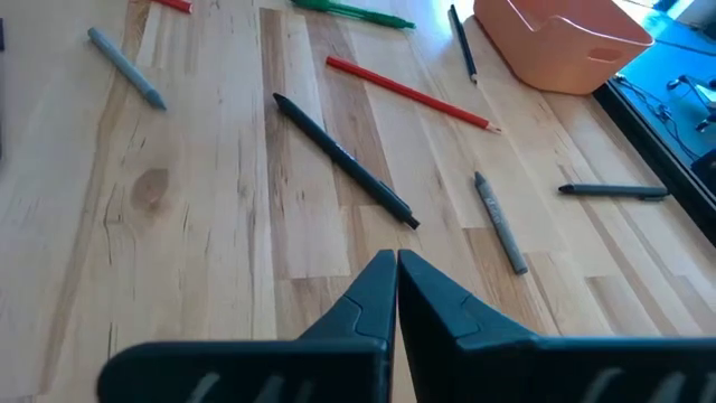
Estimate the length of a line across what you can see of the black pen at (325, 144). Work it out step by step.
Actual size ≈ 14.0 cm
Opposite edges: (275, 99), (417, 225)
Apparent size = sqrt((417 - 275)^2 + (225 - 99)^2) = 190 px
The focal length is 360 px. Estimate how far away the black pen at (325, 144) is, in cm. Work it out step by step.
Depth = focal length * actual size / apparent size = 360 * 14.0 / 190 = 26.5 cm
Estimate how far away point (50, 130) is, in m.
0.204
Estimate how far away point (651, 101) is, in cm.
275.6
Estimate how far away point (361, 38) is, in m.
0.365
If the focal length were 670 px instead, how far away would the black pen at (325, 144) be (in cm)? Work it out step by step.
Depth = focal length * actual size / apparent size = 670 * 14.0 / 190 = 49.4 cm
